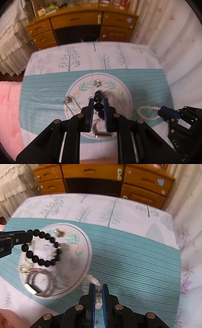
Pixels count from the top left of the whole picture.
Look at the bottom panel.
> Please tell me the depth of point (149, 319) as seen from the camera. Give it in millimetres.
It's about 56 mm away.
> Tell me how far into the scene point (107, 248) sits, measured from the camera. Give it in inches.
Its depth is about 9.4 in.
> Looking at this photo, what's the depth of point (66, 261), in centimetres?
The camera is 22.1 cm from point (66, 261).
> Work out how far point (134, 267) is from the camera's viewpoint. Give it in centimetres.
21.4 cm from the camera.
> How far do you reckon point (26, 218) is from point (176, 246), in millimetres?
~525 mm
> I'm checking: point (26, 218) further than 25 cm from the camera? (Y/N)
Y
